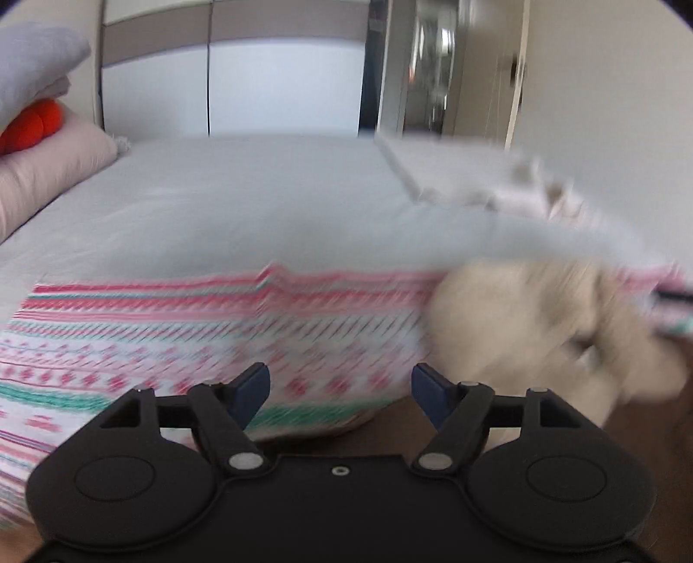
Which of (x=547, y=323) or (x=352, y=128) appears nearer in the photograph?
(x=547, y=323)

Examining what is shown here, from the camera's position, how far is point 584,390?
0.15 meters

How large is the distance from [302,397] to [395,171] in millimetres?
560

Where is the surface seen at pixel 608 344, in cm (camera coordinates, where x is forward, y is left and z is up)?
(19.0, -21.9, -4.1)

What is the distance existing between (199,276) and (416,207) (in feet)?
1.09

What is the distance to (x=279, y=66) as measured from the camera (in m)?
1.37

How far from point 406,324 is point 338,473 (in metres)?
0.21

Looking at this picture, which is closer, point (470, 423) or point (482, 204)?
point (470, 423)

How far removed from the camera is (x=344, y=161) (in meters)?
0.67

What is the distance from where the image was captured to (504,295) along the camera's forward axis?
209 millimetres

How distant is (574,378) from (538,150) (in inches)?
71.78

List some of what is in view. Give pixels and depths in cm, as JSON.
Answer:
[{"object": "patterned blanket", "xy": [152, 338], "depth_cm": 22.2}]

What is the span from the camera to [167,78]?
128.0cm

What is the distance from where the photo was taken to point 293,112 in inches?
60.97

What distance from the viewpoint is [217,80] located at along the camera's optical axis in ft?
4.45

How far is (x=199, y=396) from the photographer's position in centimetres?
9.3

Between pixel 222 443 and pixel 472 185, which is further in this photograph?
pixel 472 185

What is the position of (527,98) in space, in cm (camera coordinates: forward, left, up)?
(137.7, -110.2, 114.2)
